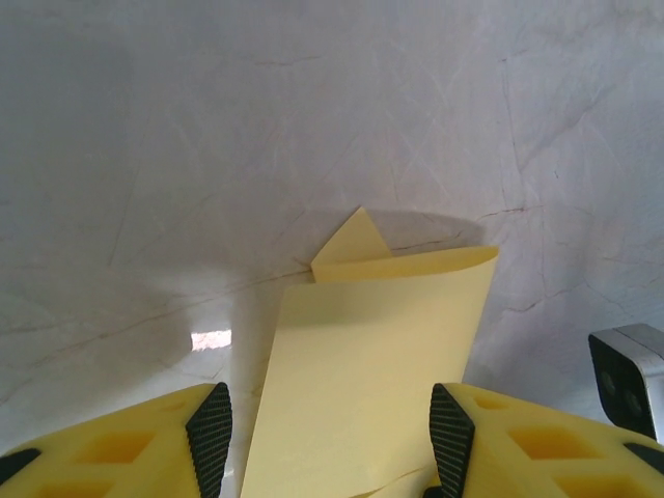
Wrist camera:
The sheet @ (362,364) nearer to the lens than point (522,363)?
Yep.

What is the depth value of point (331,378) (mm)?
~132 mm.

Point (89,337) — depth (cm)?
~8.9 cm.

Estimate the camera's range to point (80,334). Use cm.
~8.8 cm.

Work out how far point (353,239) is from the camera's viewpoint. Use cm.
~12.0 cm.

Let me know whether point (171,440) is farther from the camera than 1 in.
Yep.

